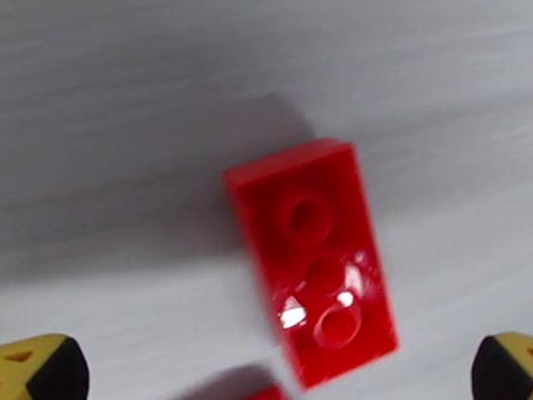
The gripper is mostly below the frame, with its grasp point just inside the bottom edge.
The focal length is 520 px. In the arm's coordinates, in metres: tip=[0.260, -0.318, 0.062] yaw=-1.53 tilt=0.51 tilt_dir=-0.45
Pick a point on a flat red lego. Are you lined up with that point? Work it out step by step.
Flat red lego: pixel (311, 258)
Where the gripper would land: (221, 293)
Error right in the image ≈ 0.019 m
Error up in the image ≈ 0.016 m
Image right, in the arm's axes = (cos(yaw), sin(yaw)) = (cos(-1.53), sin(-1.53)) = (0.041, -0.999)
Image up, in the arm's axes = (-sin(yaw), cos(yaw)) = (0.999, 0.041)
Move = error right · image right + error up · image up = 0.019 · (0.041, -0.999) + 0.016 · (0.999, 0.041) = (0.017, -0.018) m
Target = tip + move = (0.260, -0.318) + (0.017, -0.018) = (0.277, -0.336) m
Length of the move = √(0.017² + (-0.018)²) = 0.025 m
Lined up (within 0.02 m)? 0.025 ≥ 0.02, so no
